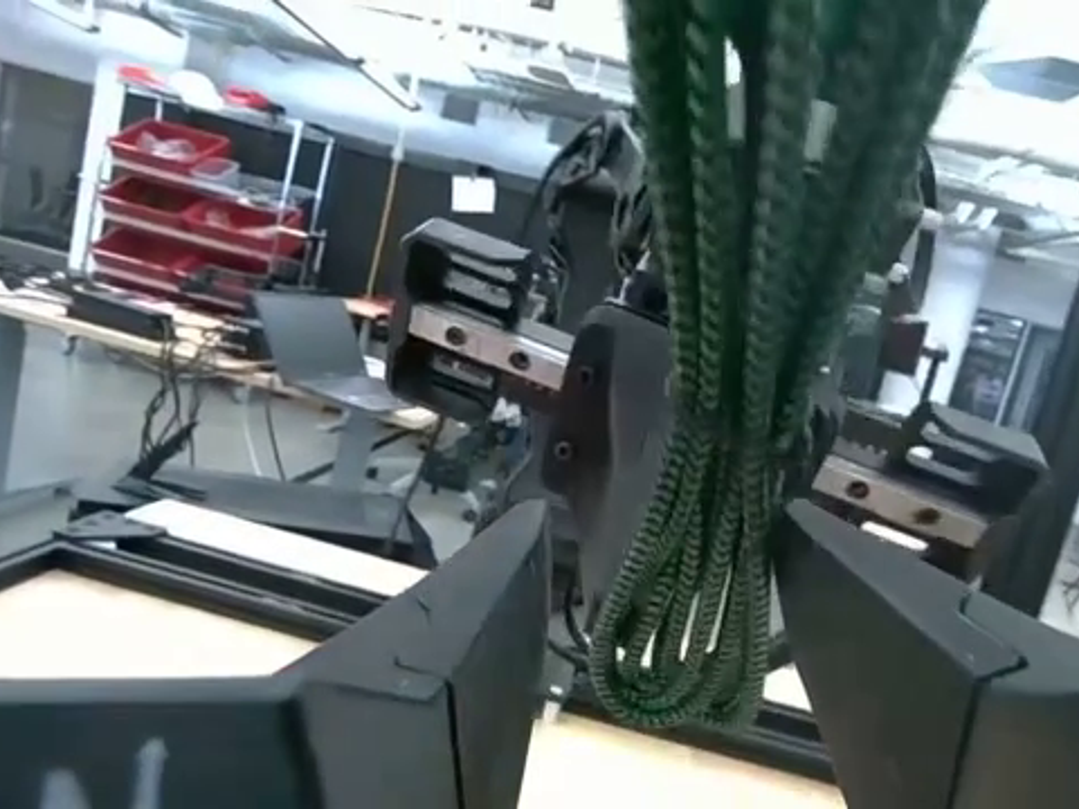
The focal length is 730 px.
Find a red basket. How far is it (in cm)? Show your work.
Position in the image: (207, 144)
Endpoints: (114, 135), (213, 157)
Size in the image = √((213 − 114)² + (157 − 135)²) = 101 px
Physical size ≈ 60.6 cm
Depth = focal length × physical size / size in the image = 730 × 60.6 / 101 = 438.0 cm
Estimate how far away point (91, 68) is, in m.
4.482
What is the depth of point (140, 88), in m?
4.511
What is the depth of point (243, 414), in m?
2.783
